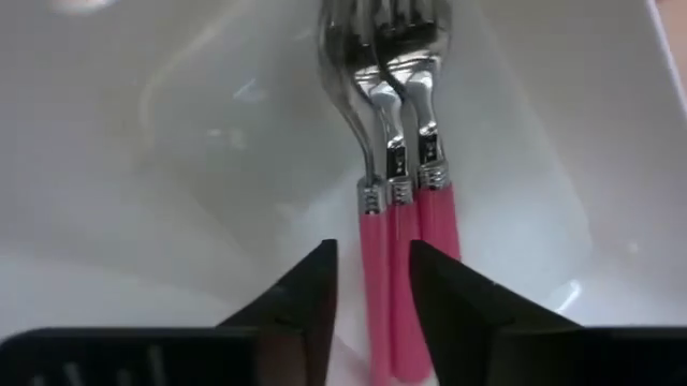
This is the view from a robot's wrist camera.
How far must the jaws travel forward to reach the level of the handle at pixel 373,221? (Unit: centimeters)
1.3
